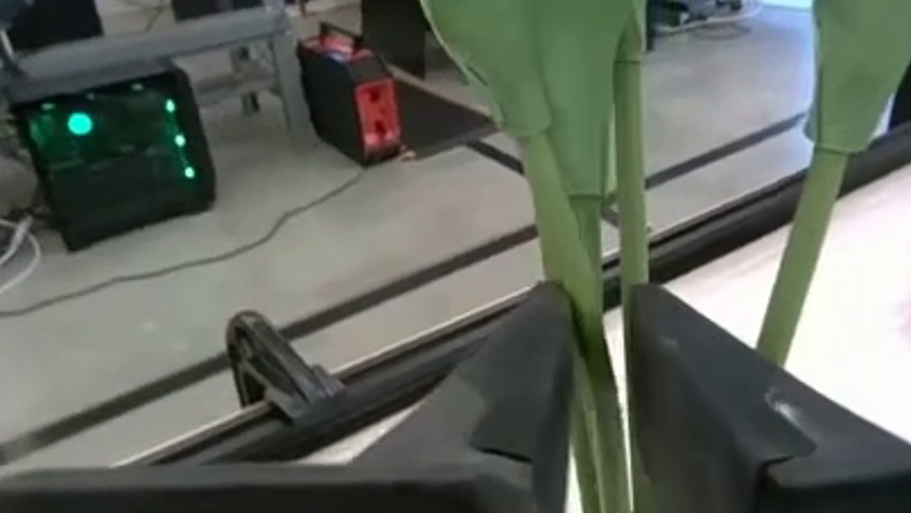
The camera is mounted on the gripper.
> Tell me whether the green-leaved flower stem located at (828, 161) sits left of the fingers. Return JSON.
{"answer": false}
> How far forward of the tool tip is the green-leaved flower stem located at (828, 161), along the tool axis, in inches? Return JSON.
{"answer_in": 0.2}
